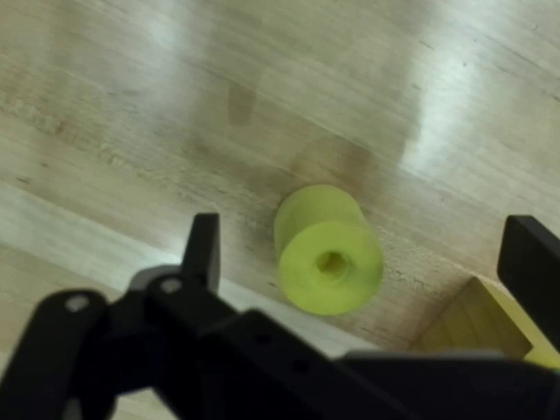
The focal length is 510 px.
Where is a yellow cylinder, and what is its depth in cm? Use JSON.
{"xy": [325, 240], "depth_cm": 17.4}
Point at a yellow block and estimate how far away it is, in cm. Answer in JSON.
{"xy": [483, 323], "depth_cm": 20.5}
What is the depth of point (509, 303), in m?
0.22
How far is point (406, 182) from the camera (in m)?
0.21
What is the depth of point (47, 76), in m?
0.19
